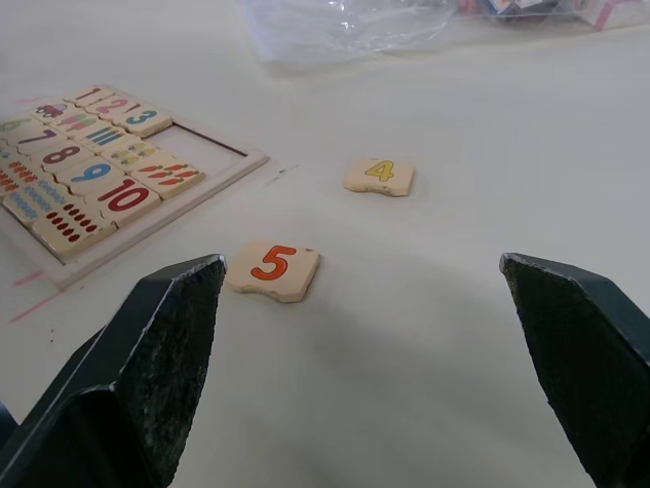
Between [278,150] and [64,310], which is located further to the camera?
[278,150]

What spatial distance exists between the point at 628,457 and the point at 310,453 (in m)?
0.08

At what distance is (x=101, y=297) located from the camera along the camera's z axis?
16.7 centimetres

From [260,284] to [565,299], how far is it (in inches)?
4.36

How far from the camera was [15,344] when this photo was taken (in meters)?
0.15

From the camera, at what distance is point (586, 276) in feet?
0.25

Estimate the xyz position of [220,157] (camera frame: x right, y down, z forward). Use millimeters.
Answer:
(-62, -51, 240)

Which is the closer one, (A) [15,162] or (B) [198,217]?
(B) [198,217]

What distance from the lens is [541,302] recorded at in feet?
0.28

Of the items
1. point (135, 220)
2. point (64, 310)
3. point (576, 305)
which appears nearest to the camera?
point (576, 305)

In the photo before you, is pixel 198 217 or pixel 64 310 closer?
pixel 64 310

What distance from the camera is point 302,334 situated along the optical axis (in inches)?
5.80

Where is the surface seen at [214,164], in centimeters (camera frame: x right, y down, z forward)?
(-6.4, -4.6, 23.4)

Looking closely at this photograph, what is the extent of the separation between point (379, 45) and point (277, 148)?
163 mm

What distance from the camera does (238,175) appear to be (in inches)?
8.85

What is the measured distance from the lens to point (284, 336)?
147 mm

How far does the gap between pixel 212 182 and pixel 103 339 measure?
16.7 cm

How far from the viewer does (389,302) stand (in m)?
0.15

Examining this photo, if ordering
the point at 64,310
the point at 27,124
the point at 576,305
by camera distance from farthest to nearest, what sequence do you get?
the point at 27,124 → the point at 64,310 → the point at 576,305

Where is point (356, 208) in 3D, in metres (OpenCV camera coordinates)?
(0.016, -0.018, 0.200)

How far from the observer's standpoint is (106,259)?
0.594 feet

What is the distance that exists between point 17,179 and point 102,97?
0.11 metres
